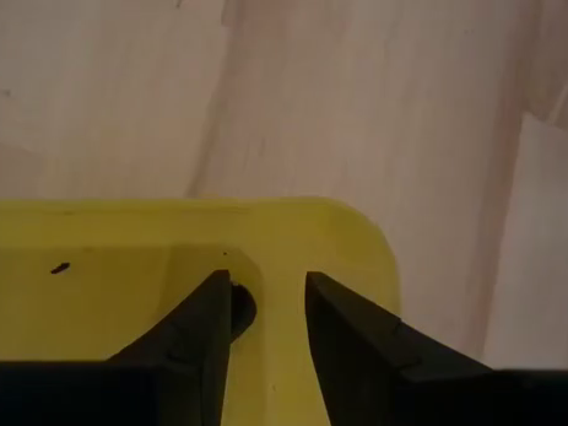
1. State the lateral offset of the yellow tray near (x=30, y=265) with respect to the gripper tips.
Options: 0.079 m to the left | 0.079 m to the right
0.079 m to the left
2. remaining fingertip advance to the yellow tray near (x=30, y=265)?
Options: 0.002 m | 0.010 m | 0.005 m | 0.020 m
0.020 m
